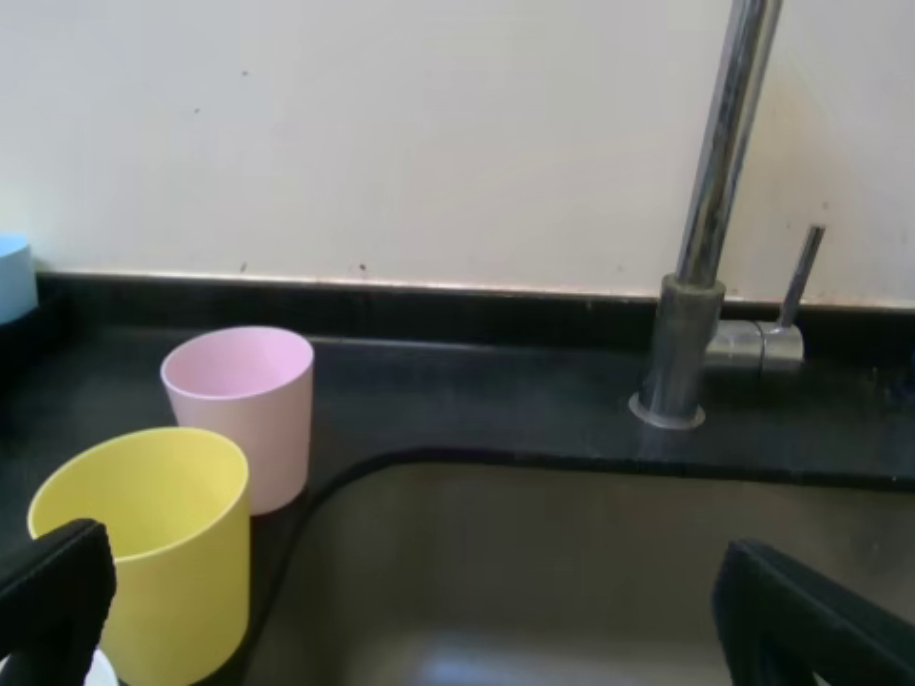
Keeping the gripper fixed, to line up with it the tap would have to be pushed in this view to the left.
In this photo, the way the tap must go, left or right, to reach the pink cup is left.
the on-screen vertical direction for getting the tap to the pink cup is down
